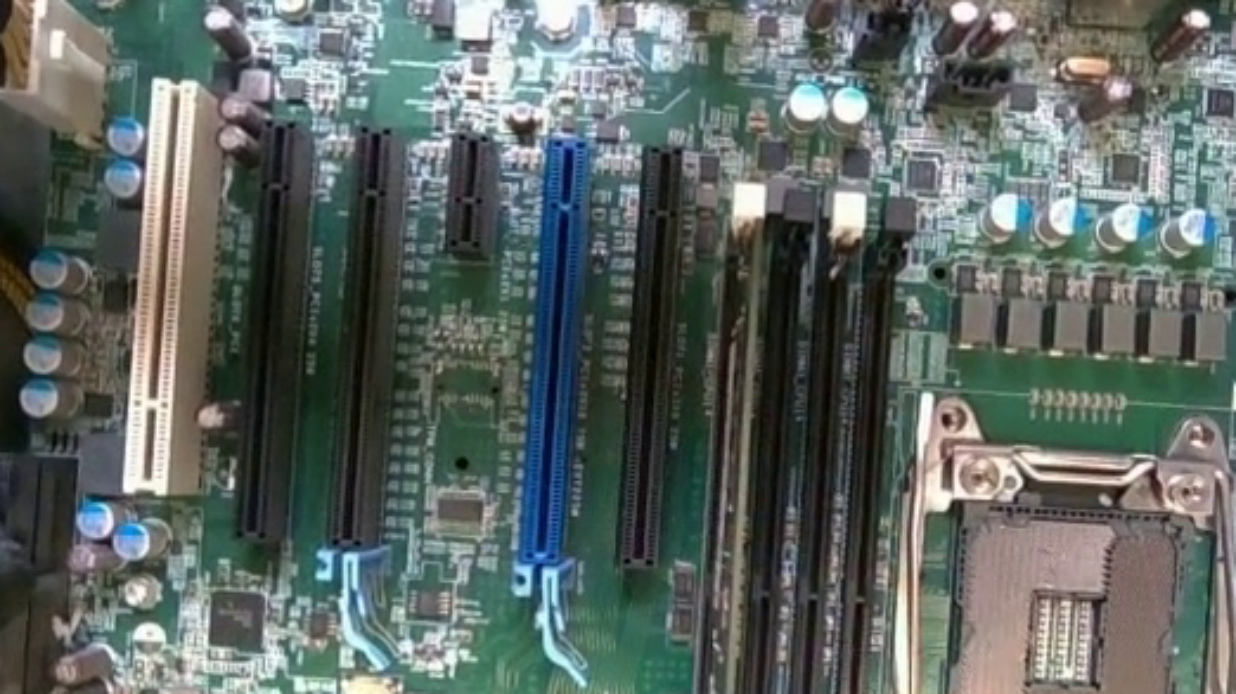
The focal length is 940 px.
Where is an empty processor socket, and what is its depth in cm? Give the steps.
Position in the image: (1069, 638)
Edge pixels: (961, 631), (1168, 649)
Apparent size = √((1168 − 961)² + (649 − 631)²) = 208 px
Physical size ≈ 4.7 cm
Depth = focal length × physical size ÷ apparent size = 940 × 4.7 ÷ 208 = 21.2 cm
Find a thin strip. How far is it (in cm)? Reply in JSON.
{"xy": [725, 446], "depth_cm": 20.4}
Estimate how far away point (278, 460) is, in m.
0.200
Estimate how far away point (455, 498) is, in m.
0.206
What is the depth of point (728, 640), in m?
0.204
